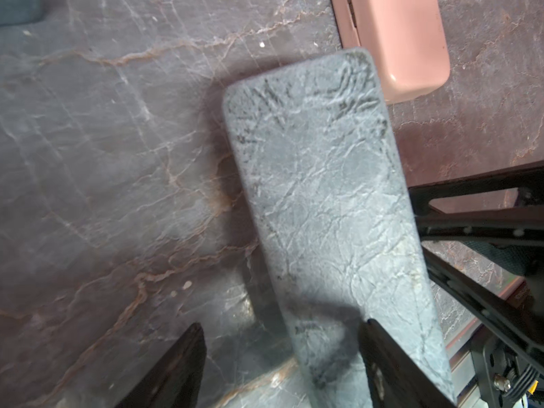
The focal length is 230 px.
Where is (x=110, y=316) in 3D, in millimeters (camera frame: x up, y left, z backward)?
(-43, 66, -97)

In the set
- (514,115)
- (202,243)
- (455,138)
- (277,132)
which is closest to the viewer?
(277,132)

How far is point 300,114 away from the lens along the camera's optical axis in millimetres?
88

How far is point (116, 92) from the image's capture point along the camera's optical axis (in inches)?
4.01

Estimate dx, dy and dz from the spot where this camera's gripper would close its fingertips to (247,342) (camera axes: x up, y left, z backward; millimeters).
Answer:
(-16, 17, -22)

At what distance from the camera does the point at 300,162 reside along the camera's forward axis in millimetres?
89

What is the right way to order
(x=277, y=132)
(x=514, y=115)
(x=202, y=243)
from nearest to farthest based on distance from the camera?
(x=277, y=132) → (x=202, y=243) → (x=514, y=115)

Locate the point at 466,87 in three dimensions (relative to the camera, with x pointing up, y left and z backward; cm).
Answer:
(10.7, -19.1, -21.3)

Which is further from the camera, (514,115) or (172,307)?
(514,115)

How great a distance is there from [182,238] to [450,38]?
28.3cm

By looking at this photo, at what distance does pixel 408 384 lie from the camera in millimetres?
61

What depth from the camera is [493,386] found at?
7.33 inches

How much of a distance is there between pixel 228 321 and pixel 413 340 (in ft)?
0.27

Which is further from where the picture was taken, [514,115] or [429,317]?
[514,115]

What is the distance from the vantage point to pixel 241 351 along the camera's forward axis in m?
0.12

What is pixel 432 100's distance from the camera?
0.19 meters

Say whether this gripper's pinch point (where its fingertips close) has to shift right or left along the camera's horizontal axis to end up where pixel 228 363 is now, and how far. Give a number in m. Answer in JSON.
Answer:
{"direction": "left", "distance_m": 0.026}

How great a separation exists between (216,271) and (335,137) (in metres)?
0.08

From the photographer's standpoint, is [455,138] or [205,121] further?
[455,138]

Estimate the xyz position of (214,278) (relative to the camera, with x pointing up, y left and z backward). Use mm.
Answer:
(-34, 28, -113)

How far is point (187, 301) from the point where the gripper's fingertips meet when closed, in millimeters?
46

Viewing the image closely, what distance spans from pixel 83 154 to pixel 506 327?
0.19 m

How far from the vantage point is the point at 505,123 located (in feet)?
0.79

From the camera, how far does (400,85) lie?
134 millimetres

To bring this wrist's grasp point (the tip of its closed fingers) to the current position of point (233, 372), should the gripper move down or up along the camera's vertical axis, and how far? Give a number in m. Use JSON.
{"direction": "down", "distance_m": 0.028}

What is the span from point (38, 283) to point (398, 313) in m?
0.14

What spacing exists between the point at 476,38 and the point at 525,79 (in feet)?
0.37
